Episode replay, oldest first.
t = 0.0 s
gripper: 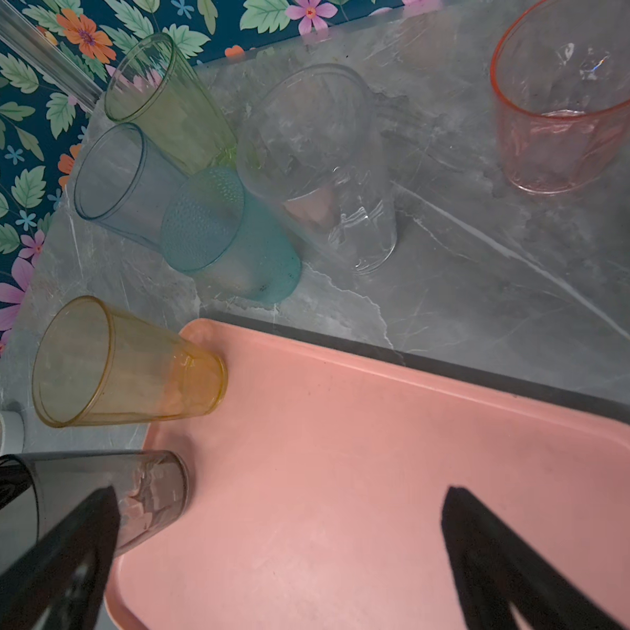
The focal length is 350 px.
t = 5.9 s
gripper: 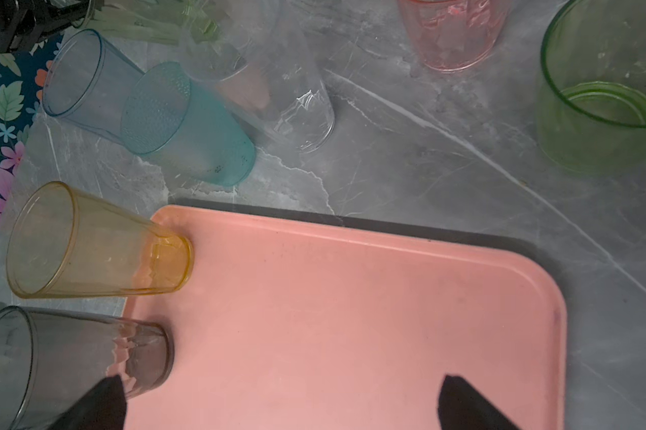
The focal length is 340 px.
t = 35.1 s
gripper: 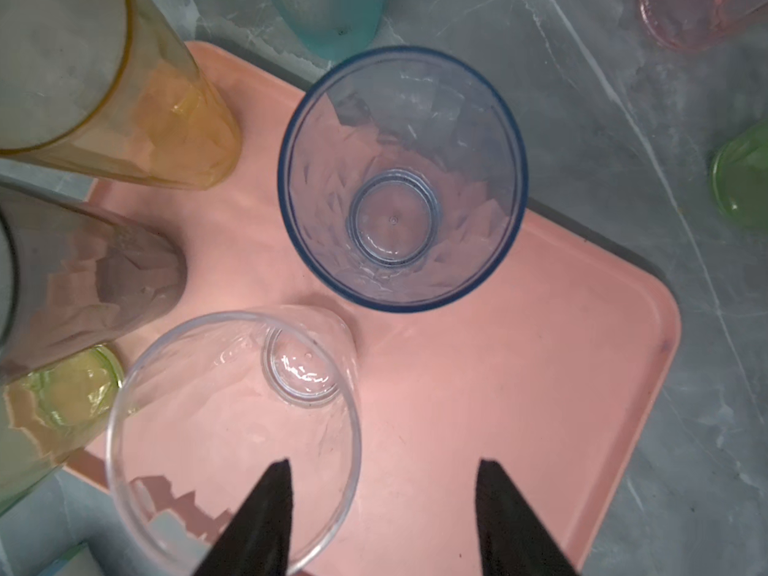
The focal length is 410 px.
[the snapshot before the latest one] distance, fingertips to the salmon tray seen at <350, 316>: 0.193 meters
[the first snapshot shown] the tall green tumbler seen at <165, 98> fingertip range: 0.302 meters
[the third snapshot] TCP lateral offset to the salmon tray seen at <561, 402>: 0.121 meters right
